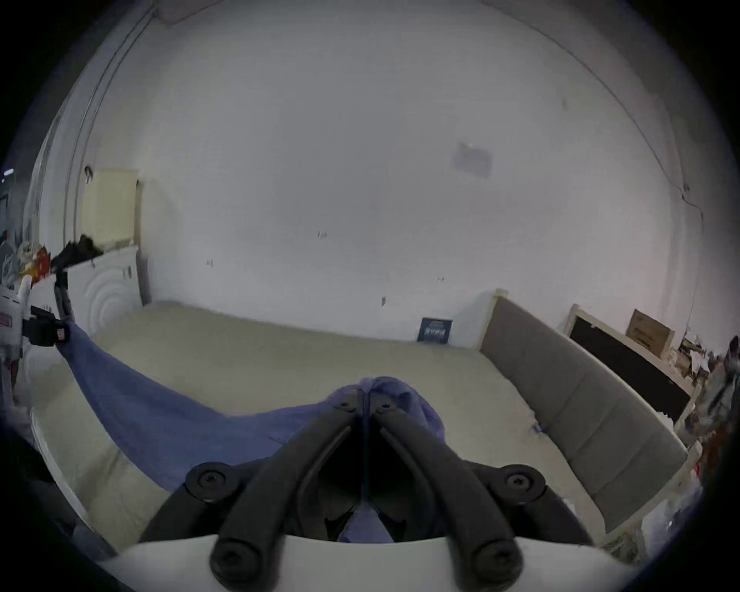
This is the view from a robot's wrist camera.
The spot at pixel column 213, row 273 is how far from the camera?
Looks like 102.5 centimeters.
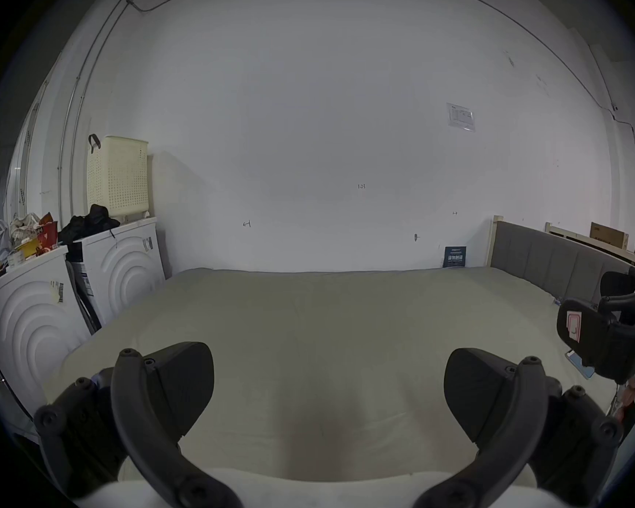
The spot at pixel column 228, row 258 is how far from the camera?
Looks like 119.1 centimeters.
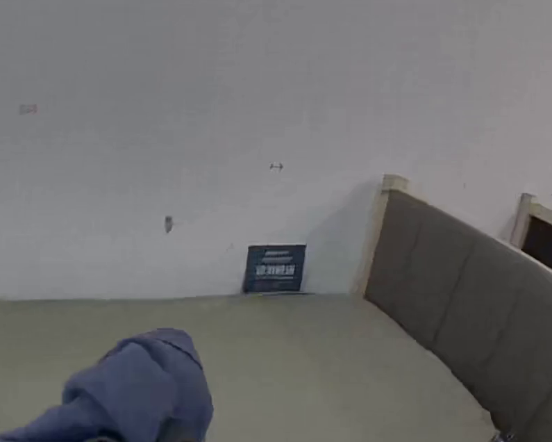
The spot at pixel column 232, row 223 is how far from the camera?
Looks like 103.0 centimeters.
